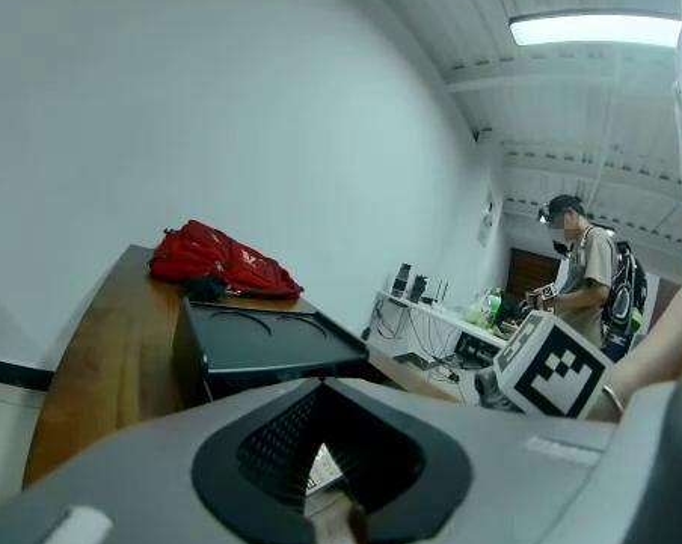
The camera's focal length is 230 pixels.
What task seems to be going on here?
The task isn't clear, but people seem to be handling devices with marker cubes on them near a wooden table.
Say whether the box at 267,342 is located less than 0.1 metres from the camera that shot this. Reply YES or NO.
NO
How far would I have to move to get from the box at 267,342 to the point at 355,258 in a straight line in meters?
1.19 metres
Judge whether the point at 438,130 lies more than 3 metres away from the camera. Reply YES or NO.
NO
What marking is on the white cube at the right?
It has a black square with a blocky white pattern inside, like a tracking marker.
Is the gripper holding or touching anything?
It doesn't seem to be gripping anything, though its jaws hide part of the view.
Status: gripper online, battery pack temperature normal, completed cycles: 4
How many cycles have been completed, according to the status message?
4 cycles
